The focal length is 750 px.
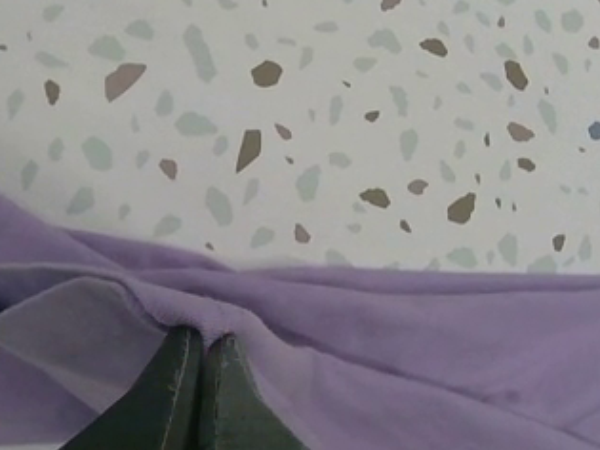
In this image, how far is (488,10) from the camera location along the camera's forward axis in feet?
1.581

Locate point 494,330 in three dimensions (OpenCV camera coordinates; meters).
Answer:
(0.108, 0.059, 0.425)

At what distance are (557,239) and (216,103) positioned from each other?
231 mm

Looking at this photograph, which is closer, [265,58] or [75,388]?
[75,388]

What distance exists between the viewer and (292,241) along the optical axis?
15.45 inches

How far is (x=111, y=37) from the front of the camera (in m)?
0.369

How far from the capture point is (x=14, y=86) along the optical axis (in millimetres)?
343

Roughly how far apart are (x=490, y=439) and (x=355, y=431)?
80 millimetres

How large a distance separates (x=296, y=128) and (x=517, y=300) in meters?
0.161

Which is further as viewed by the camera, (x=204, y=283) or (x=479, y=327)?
(x=479, y=327)

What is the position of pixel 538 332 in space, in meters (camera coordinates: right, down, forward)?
(0.137, 0.062, 0.440)

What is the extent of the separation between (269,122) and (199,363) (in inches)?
11.36

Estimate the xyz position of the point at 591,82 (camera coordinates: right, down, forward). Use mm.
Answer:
(194, -95, 509)

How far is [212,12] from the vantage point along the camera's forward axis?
1.298 ft

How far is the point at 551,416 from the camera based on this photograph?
0.432 meters

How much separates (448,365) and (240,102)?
0.180 m

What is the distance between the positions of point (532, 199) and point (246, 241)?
193mm

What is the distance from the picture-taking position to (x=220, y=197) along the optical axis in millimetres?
379

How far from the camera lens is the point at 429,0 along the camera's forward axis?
462 mm

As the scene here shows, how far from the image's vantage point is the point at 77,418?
0.327m

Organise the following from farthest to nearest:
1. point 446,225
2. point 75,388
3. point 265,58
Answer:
point 446,225 → point 265,58 → point 75,388

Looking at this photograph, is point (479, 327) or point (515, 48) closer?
point (479, 327)

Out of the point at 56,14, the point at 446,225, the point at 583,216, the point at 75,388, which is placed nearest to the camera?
the point at 75,388
